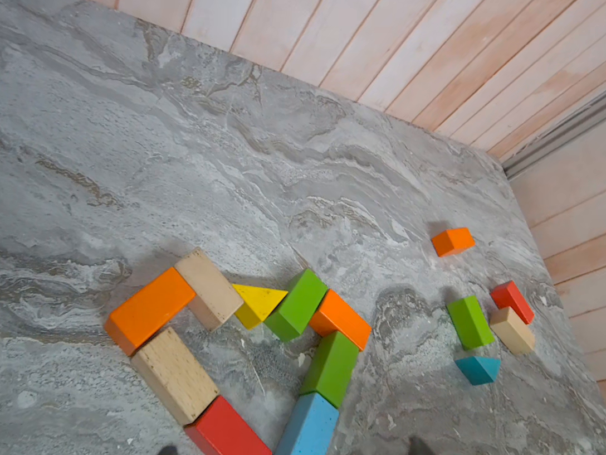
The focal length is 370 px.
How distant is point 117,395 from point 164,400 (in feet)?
0.11

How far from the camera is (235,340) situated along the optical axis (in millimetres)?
323

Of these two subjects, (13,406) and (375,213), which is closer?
(13,406)

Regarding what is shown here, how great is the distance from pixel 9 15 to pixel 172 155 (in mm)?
181

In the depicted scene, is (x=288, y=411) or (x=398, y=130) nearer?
(x=288, y=411)

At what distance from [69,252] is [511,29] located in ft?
2.06

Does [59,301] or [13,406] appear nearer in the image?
[13,406]

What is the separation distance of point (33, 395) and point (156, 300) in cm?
9.1

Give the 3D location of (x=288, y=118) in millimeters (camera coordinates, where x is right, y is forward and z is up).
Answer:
(-20, 494, 132)

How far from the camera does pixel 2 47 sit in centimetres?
32.3

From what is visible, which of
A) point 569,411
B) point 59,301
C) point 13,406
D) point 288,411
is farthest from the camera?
point 569,411

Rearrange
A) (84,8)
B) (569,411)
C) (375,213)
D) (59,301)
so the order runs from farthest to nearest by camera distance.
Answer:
1. (569,411)
2. (375,213)
3. (84,8)
4. (59,301)

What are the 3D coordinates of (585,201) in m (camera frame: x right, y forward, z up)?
(0.556, 0.754, 0.046)

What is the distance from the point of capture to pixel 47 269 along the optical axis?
0.877 ft

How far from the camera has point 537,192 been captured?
82.5cm

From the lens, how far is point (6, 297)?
247 millimetres

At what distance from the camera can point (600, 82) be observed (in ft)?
2.32

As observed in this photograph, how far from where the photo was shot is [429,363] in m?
0.44

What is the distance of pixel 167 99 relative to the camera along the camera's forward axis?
397 mm

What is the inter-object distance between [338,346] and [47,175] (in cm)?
28.2

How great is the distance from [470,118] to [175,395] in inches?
26.64

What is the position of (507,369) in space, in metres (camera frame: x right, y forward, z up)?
(0.283, 0.519, -0.186)

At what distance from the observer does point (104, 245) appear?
297mm
